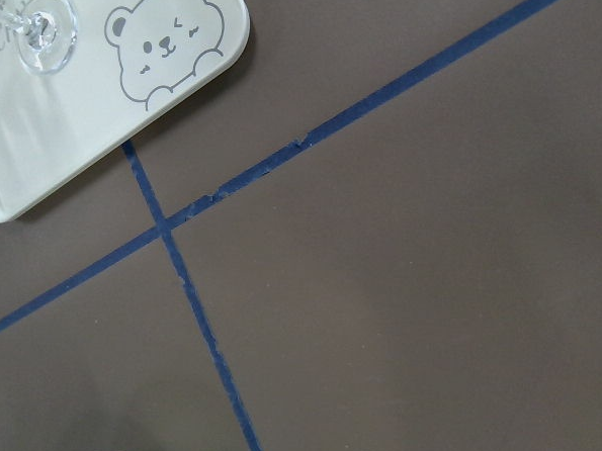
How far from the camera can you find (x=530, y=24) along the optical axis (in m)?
0.274

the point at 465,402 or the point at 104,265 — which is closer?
the point at 465,402

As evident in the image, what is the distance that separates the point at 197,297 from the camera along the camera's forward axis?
36.3cm

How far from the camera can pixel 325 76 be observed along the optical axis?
32.0cm

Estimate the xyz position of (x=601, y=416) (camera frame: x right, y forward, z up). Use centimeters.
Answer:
(17.3, 26.7, -11.0)

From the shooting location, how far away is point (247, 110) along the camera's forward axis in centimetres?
34.3

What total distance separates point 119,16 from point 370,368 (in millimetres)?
337

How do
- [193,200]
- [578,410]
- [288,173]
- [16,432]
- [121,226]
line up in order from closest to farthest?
[578,410], [288,173], [193,200], [121,226], [16,432]

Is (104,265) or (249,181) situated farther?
(104,265)

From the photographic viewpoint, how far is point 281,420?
1.116 feet

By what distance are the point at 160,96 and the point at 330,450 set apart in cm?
29.2

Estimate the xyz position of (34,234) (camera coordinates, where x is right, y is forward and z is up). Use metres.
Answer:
(-0.240, 0.424, -0.008)

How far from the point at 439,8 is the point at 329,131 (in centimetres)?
10.3

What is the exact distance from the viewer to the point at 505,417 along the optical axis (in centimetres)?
28.6

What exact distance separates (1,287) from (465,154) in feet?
1.397

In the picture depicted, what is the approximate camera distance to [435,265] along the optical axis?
298 millimetres

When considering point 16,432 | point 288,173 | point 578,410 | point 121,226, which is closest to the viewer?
point 578,410

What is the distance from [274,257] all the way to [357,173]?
8.5 cm

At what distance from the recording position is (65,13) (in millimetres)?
400

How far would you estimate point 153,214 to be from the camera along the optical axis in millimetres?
376

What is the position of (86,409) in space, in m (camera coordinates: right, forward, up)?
(-0.185, 0.408, -0.159)

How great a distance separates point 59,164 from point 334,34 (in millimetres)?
261
